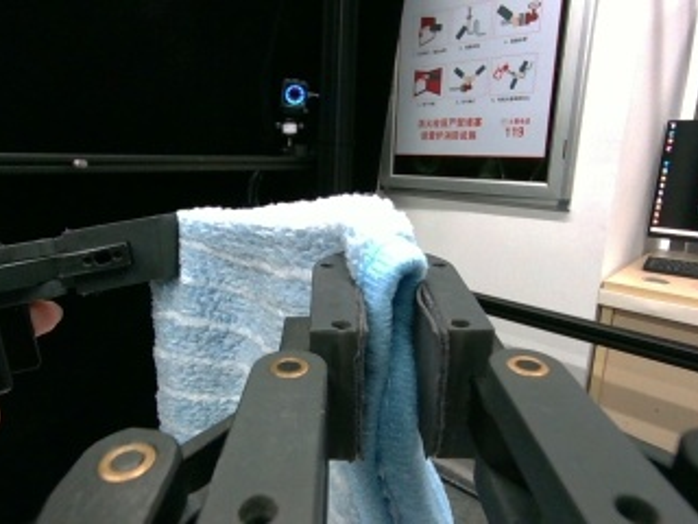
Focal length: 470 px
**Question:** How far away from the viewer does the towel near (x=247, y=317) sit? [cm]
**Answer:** Close to 17.2 centimetres.

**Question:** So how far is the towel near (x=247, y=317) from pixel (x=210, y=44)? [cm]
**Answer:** Roughly 117.7 centimetres in a straight line.

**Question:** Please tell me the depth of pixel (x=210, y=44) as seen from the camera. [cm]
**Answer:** Pixel (x=210, y=44) sits about 116.1 centimetres away.

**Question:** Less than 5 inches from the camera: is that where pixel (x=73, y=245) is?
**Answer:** no

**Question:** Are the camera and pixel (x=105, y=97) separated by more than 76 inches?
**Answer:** no

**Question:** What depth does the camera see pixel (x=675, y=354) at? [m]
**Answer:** Approximately 0.885 metres.

